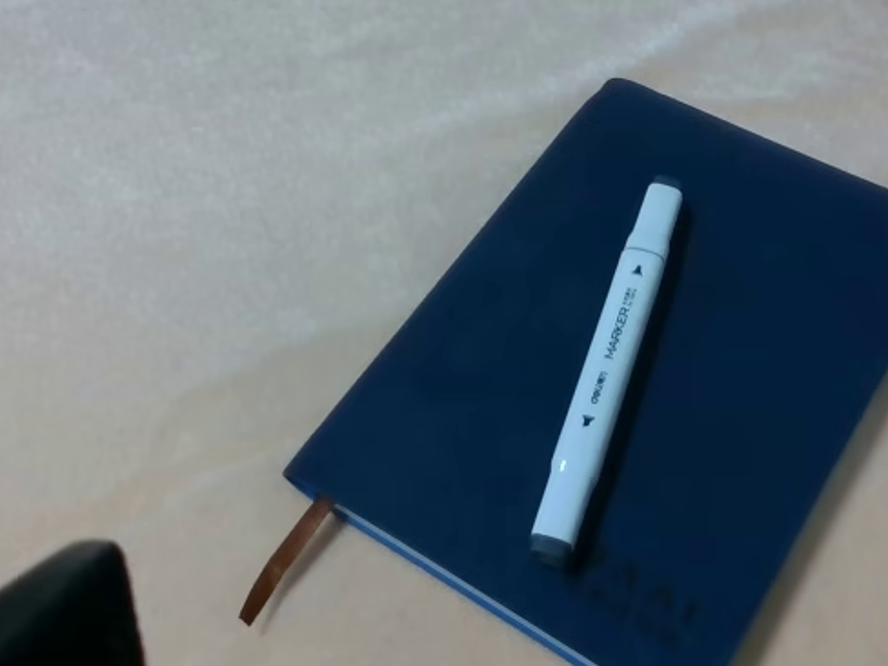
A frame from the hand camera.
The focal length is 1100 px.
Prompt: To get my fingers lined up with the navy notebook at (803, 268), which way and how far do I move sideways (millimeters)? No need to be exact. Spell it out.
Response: Eighty-eight millimetres right

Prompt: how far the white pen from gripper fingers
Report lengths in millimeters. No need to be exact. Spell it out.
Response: Two hundred twenty-three millimetres

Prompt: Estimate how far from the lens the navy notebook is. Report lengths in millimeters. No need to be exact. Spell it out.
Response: Three hundred ninety-seven millimetres

